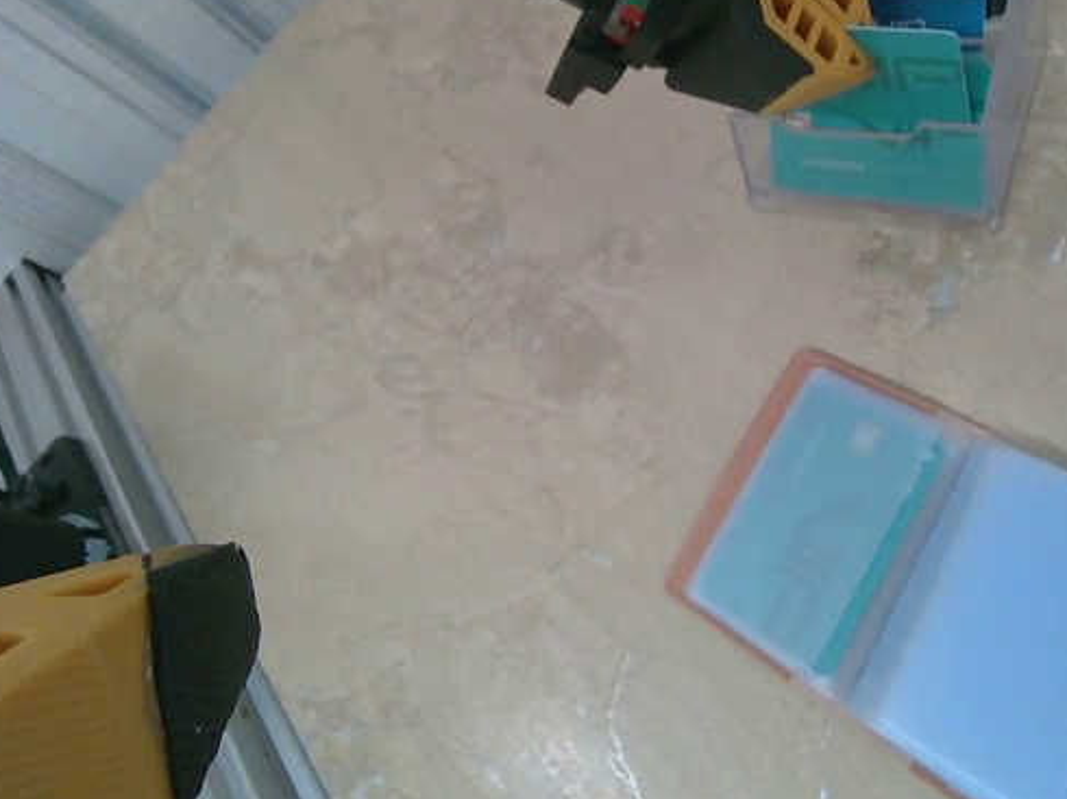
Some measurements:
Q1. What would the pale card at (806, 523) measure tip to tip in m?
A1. Somewhere around 0.095 m.

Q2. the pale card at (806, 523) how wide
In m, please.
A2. 0.057 m, roughly.

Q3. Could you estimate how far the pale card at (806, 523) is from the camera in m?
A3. Around 0.297 m.

